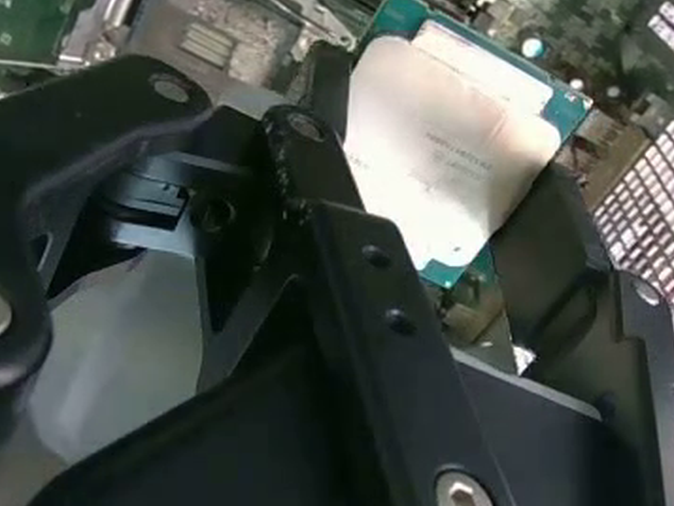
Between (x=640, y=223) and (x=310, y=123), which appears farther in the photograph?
(x=640, y=223)

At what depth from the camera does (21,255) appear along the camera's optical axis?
71mm

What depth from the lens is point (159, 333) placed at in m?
0.310

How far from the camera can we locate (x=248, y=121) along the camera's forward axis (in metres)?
0.120

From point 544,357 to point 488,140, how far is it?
4.3 centimetres

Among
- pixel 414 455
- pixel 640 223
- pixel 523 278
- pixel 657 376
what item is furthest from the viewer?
pixel 640 223

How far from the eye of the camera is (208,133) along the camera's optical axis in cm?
11.1

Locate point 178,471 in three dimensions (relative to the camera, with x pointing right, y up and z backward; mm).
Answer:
(-13, -18, -64)

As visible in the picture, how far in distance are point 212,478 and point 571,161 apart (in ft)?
0.892

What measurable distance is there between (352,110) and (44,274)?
0.222 feet

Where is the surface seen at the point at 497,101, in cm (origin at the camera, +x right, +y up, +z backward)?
(3.0, 2.9, -13.8)

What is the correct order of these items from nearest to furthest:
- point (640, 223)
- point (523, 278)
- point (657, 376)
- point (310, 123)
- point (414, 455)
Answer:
point (414, 455) → point (657, 376) → point (310, 123) → point (523, 278) → point (640, 223)

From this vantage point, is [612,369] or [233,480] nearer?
[233,480]

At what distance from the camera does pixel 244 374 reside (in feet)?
0.253

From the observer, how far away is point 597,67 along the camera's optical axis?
298 mm

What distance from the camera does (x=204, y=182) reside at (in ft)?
0.350

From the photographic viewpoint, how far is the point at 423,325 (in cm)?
8.1

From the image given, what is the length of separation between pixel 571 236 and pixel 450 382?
65mm

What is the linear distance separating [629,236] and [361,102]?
165mm

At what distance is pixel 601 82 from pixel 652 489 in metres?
0.255

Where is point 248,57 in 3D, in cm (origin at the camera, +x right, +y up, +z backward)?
(-3.6, 8.0, -30.0)

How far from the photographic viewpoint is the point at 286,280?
9.2 cm
